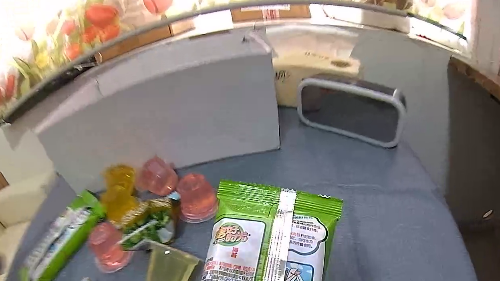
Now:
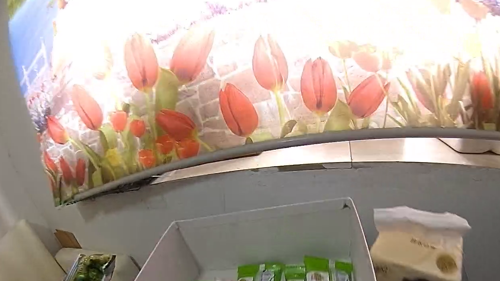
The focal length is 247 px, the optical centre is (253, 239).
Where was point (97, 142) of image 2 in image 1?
[29, 52]
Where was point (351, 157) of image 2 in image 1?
[255, 23]
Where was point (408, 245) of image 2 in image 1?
[304, 56]
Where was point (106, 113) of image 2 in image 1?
[39, 23]
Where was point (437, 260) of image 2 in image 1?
[331, 62]
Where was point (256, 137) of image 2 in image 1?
[170, 13]
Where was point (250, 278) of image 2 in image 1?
hidden
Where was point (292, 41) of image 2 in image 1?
out of view
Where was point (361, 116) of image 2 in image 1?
out of view
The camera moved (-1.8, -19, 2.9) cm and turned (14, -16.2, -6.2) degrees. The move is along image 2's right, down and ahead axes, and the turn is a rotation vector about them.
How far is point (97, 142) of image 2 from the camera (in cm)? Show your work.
In image 1: (29, 52)
Lens distortion: too large to triangulate
Estimated depth ~ 48.6 cm
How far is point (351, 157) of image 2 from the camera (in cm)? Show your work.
In image 1: (255, 23)
Lens distortion: too large to triangulate
Estimated depth ~ 41.4 cm
